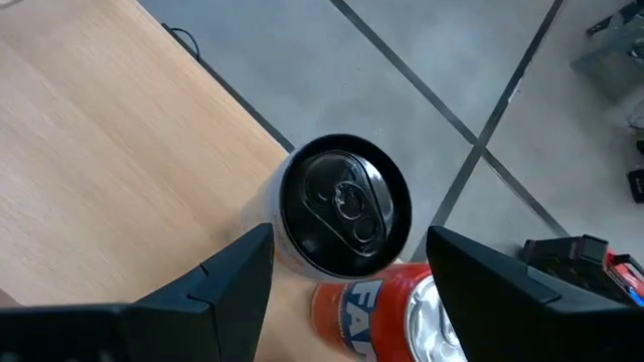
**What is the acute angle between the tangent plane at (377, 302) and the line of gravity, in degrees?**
Approx. 6 degrees

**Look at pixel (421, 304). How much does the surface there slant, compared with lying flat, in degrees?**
Approx. 10 degrees

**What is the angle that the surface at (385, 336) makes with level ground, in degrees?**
Approx. 77 degrees

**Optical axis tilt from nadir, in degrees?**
Approx. 27 degrees

